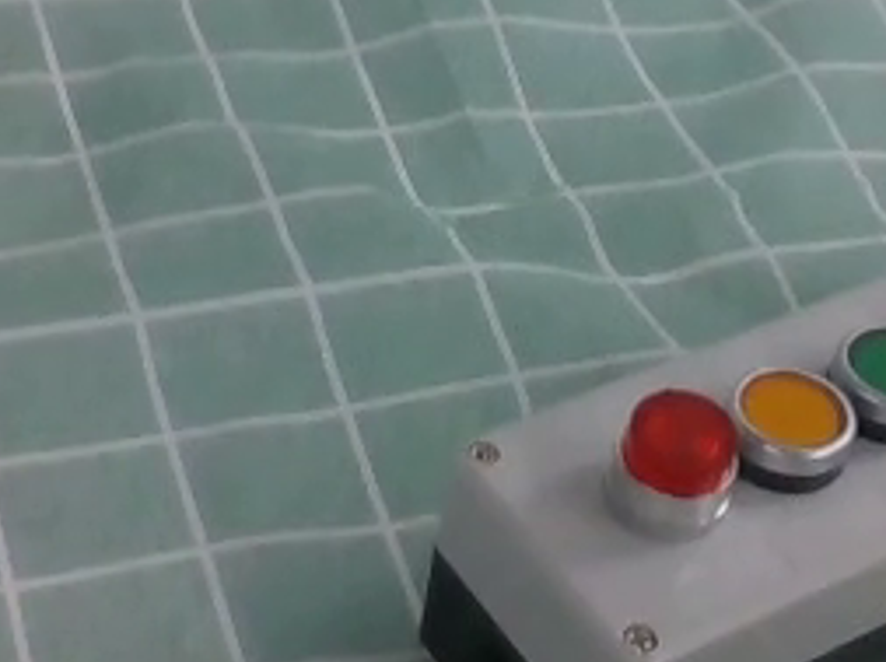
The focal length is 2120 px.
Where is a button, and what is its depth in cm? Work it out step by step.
Position in the image: (796, 418)
Endpoints: (740, 430), (852, 430)
Size in the image = 852 − 740 = 112 px
Actual size ≈ 2.6 cm
Depth = focal length × actual size / size in the image = 2120 × 2.6 / 112 = 49.2 cm
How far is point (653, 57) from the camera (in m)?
0.698
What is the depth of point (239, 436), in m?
0.556
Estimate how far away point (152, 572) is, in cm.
52.2
